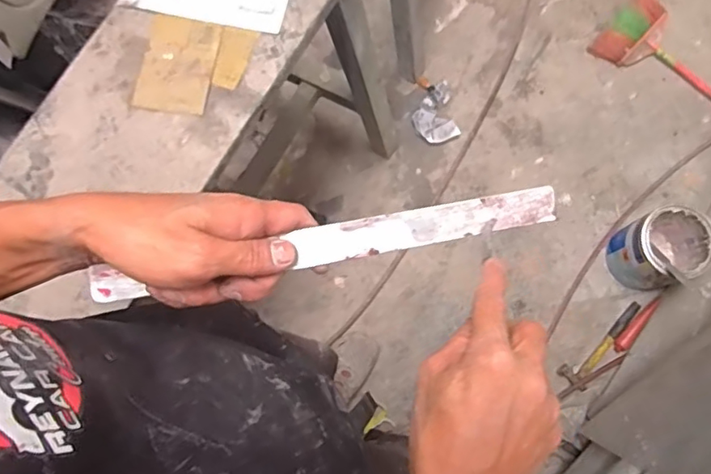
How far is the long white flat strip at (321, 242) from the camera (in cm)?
36.0
